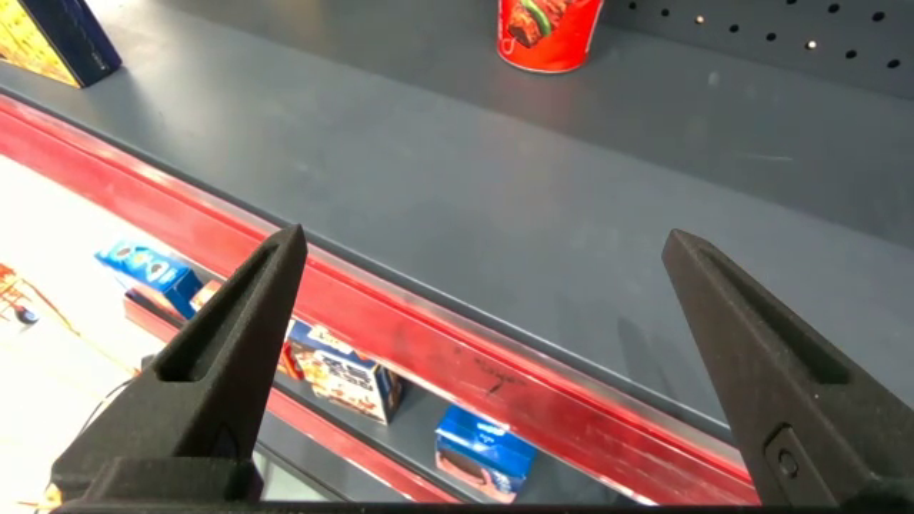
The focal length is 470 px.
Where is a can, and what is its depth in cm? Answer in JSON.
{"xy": [547, 27], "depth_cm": 31.2}
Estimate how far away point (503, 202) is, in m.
0.256
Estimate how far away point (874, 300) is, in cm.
22.6
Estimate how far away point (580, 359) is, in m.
0.202
